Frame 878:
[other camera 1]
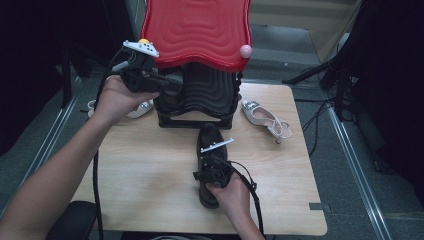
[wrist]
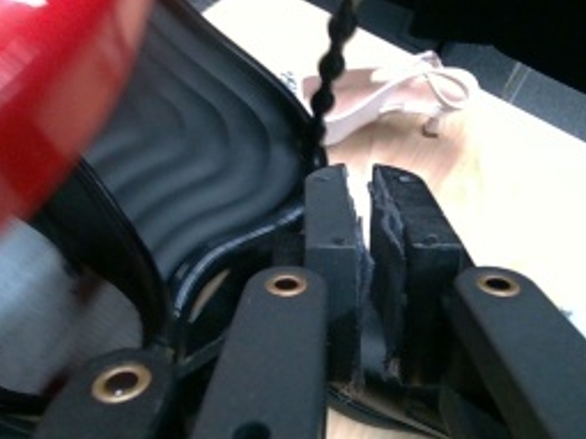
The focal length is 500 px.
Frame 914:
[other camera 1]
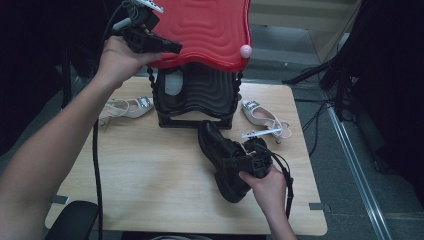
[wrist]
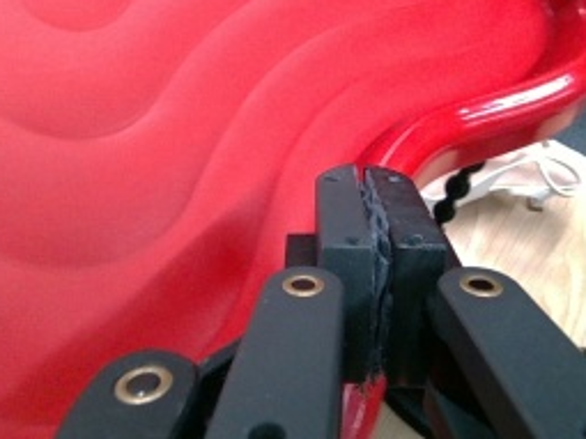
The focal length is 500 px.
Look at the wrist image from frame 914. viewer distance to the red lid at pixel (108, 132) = 0.118 metres
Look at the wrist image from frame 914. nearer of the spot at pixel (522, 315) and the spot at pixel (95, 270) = the spot at pixel (522, 315)
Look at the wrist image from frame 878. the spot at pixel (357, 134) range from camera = 0.501 metres
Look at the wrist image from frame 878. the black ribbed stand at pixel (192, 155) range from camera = 0.320 metres
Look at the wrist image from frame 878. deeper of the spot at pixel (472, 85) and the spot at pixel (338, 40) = the spot at pixel (472, 85)
